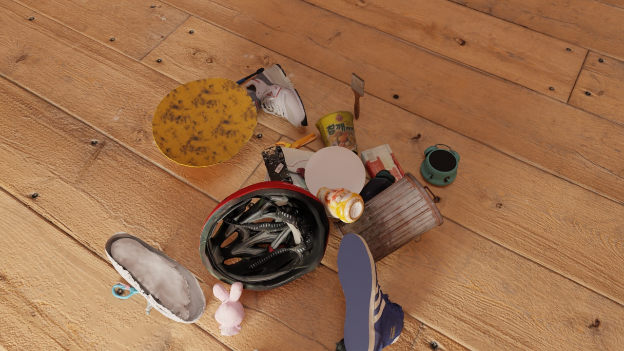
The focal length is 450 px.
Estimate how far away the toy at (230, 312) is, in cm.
90.9
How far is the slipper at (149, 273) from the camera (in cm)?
92.8
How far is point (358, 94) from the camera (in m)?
1.149
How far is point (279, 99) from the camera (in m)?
1.153
